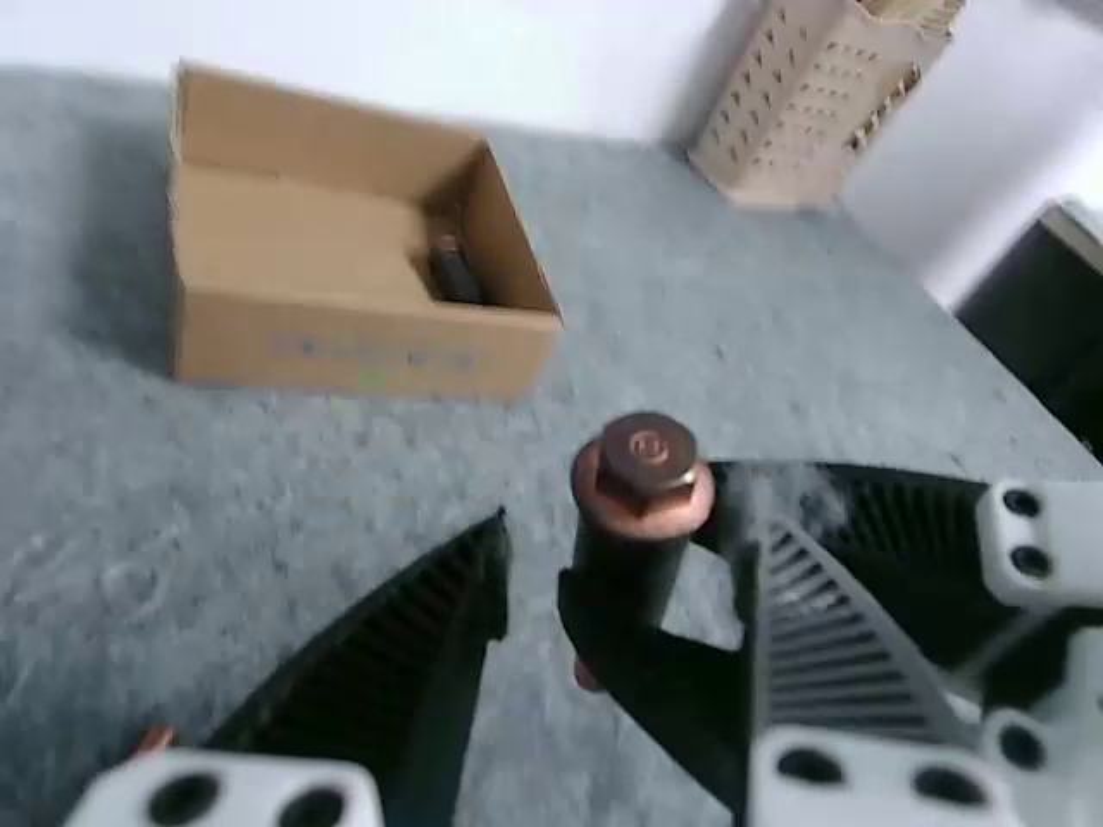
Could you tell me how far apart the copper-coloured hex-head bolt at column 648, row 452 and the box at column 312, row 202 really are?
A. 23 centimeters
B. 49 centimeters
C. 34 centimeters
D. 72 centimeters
C
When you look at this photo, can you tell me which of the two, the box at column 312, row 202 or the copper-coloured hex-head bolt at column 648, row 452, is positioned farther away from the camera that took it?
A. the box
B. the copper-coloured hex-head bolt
A
